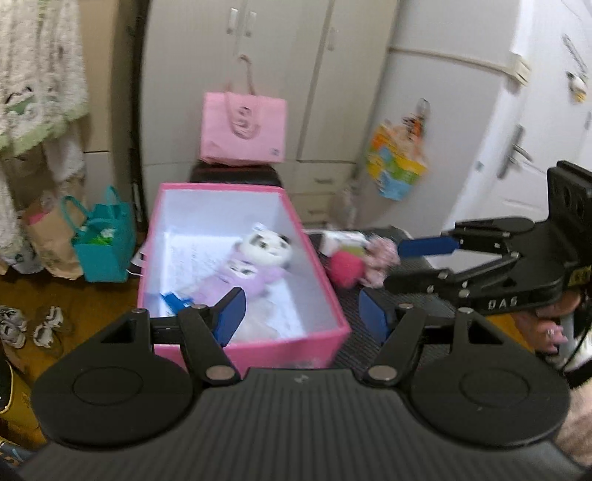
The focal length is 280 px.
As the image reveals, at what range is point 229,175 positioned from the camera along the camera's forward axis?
100.2cm

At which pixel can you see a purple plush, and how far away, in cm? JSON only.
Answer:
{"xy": [244, 276], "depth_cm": 34.0}

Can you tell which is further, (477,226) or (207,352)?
(477,226)

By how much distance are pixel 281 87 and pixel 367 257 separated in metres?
0.865

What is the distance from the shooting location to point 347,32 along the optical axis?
96.9 cm

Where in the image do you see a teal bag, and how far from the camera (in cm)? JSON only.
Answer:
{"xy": [103, 248], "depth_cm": 77.6}

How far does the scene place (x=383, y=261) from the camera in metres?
0.453

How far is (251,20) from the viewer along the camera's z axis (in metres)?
0.810

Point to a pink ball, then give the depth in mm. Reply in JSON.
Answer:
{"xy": [346, 268], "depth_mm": 456}

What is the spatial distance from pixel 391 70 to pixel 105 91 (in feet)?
4.264

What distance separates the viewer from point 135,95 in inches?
41.35

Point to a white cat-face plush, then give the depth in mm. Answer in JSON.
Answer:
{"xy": [266, 245], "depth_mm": 400}

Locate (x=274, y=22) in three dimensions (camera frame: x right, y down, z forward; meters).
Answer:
(-0.096, -0.800, 0.846)

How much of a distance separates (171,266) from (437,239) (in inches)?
14.99

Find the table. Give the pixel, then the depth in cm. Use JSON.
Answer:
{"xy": [355, 344], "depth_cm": 37.5}

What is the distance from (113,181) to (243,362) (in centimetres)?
120.6

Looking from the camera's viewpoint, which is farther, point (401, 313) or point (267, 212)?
point (267, 212)

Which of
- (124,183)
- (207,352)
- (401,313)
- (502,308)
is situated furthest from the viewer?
(124,183)

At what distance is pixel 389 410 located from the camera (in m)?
0.044

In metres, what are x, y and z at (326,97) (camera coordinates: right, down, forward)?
(0.123, -0.593, 1.139)

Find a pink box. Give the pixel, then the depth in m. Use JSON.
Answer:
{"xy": [296, 346], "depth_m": 0.248}

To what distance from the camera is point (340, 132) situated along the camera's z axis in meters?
1.284

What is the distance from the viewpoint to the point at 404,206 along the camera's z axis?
3.702 feet
